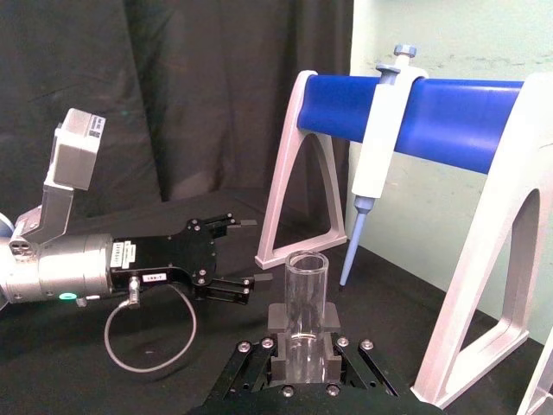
I need to know if the point at (x=515, y=107) is closer than 46 centimeters to the camera. (Y/N)
Answer: Y
Give me the range from the camera to the point at (x=375, y=63). A rough figure will do. Tell me briefly.
Answer: Roughly 79 centimeters from the viewpoint.
I'd like the distance from the camera to the point at (x=101, y=34). A rough figure will do. Tell me briefly.
Answer: It's about 58 centimeters away.
